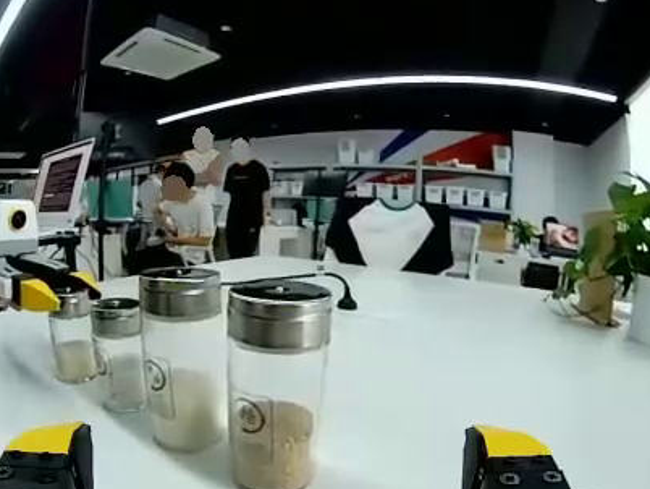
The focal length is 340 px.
Q1. Looking at this photo, what's the depth of pixel x=490, y=378? Roughly is fine. Say it as you would aloud.
A1. Thirteen inches

Q2. how far away is pixel x=354, y=429 from the camera in this shot
Roughly is fine. Say it as you would aloud.
A2. Nine inches

Q3. how much farther is pixel x=516, y=185 compared to pixel x=346, y=229
Roughly is fine. Say it as you would aloud.
A3. One hundred eighteen inches

Q4. Say whether pixel x=387, y=271 is located less than 66 inches from the camera that shot this.
A4. Yes

Q5. Depth estimate for pixel x=191, y=36, please. Roughly is fine. Say it as you would aloud.
A5. Ninety-eight inches

Q6. Depth to pixel x=406, y=475, please. Roughly is fine. Say it as you would aloud.
A6. Seven inches

Q7. How much is the distance from pixel x=516, y=185 to pixel x=354, y=429? Roughly is fine. Say it as you would aloud.
A7. One hundred ninety-six inches

